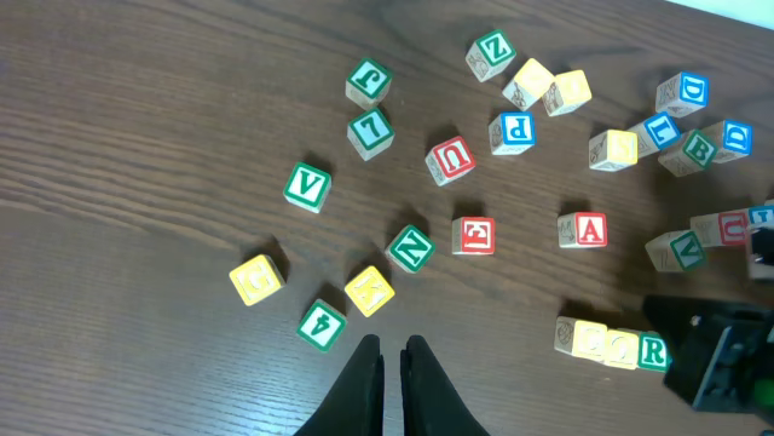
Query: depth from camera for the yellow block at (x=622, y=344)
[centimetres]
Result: Approximately 33.4 centimetres.
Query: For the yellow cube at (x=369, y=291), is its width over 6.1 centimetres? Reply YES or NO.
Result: NO
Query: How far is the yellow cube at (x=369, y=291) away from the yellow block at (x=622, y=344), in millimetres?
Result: Around 222 millimetres.
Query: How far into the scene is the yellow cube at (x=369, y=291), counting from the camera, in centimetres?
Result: Estimated at 31.5 centimetres.
